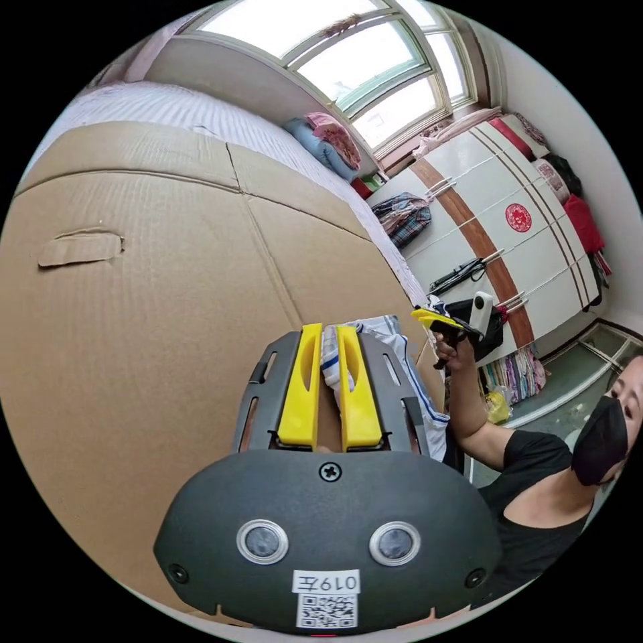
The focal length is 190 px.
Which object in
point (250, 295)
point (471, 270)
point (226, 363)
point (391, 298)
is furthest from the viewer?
point (471, 270)

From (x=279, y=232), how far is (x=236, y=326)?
293mm

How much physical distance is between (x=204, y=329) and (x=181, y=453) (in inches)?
5.73

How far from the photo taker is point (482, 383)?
2.392 meters

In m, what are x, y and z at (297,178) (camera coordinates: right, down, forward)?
(-0.132, -0.697, 0.715)

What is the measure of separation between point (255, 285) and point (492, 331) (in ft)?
9.658

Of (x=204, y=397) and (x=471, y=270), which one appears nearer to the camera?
(x=204, y=397)

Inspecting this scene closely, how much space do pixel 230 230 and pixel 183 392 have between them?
0.969 feet

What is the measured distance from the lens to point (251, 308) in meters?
0.272

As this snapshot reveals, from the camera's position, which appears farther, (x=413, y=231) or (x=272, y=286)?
(x=413, y=231)

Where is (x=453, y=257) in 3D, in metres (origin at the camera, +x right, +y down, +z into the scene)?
(1.902, -1.039, 2.310)

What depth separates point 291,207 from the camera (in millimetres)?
535

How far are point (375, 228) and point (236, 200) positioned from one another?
1.435 meters

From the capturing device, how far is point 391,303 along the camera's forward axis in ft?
2.517

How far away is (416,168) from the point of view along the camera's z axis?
225.3cm

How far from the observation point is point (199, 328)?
0.663 ft

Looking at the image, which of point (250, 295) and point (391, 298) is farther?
point (391, 298)

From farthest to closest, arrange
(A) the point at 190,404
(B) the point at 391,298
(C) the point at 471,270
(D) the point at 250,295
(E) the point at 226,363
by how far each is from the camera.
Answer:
(C) the point at 471,270 → (B) the point at 391,298 → (D) the point at 250,295 → (E) the point at 226,363 → (A) the point at 190,404

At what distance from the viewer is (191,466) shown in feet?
0.418

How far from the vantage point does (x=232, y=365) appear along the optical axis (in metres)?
0.214

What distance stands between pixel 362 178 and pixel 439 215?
1.501 meters

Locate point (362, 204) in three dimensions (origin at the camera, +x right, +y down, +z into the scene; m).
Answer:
(0.384, -1.281, 1.703)

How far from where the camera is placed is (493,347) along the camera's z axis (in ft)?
6.712
